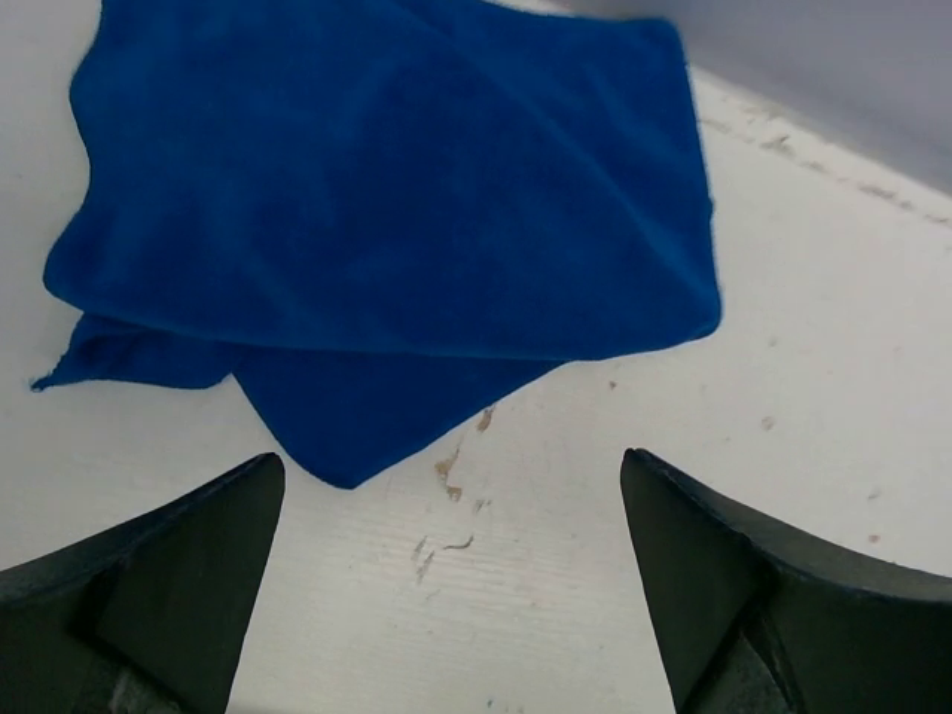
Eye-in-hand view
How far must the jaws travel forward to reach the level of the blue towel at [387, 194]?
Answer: ~13.3cm
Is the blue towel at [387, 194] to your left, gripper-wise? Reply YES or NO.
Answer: YES
